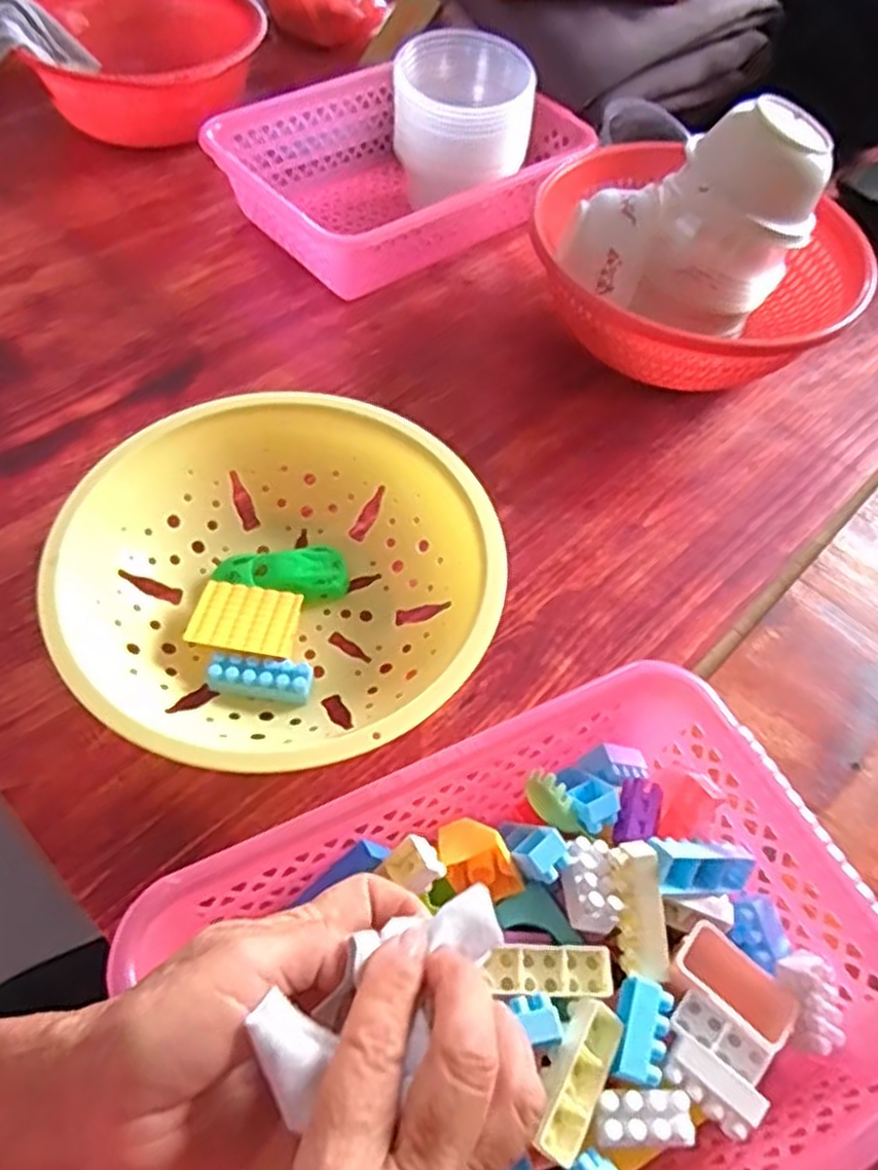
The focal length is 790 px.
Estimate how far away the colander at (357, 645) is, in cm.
48.0
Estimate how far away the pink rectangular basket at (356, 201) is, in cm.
71.6
